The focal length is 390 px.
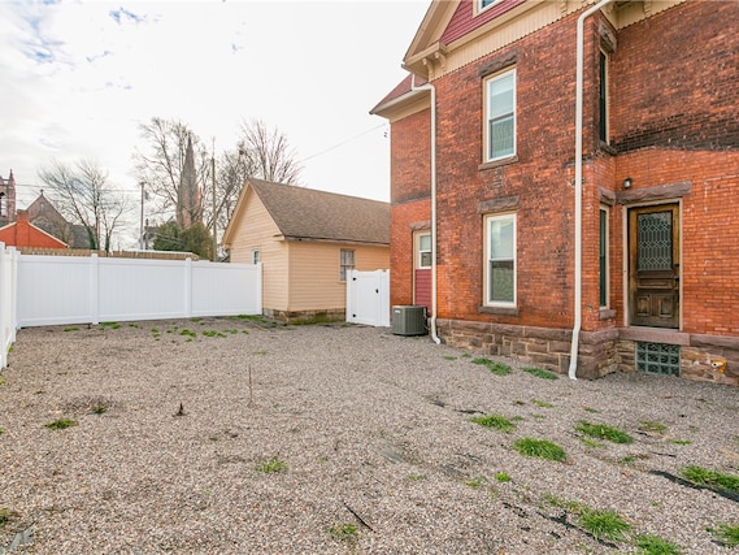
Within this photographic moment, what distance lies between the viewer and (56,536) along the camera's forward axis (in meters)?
2.39

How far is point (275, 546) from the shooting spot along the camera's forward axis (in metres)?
2.34

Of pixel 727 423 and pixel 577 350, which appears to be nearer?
pixel 727 423

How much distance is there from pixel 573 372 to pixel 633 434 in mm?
2524

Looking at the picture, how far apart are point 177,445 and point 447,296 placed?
6648mm

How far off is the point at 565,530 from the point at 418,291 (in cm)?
933

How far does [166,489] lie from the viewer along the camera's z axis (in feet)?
9.69

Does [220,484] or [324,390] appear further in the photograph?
[324,390]

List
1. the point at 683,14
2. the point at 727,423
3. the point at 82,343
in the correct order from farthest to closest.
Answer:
the point at 82,343, the point at 683,14, the point at 727,423

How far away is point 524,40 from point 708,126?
11.8 ft

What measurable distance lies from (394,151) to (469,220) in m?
4.72

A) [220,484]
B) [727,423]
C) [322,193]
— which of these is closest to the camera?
[220,484]

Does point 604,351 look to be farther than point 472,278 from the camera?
No

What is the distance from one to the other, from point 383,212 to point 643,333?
1368 cm

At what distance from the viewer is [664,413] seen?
4986mm

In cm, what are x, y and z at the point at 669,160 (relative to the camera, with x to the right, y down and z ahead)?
(518, -202, 670)

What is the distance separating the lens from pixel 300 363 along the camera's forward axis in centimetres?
762

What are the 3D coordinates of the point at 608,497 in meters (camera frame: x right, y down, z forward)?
(1.82, 1.67, 2.96)

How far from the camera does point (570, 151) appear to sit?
22.9 feet

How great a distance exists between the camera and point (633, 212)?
7331 millimetres

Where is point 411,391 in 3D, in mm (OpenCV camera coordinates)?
(620, 1700, 5817)

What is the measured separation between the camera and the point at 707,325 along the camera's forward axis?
20.7ft

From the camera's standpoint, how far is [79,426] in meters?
4.17
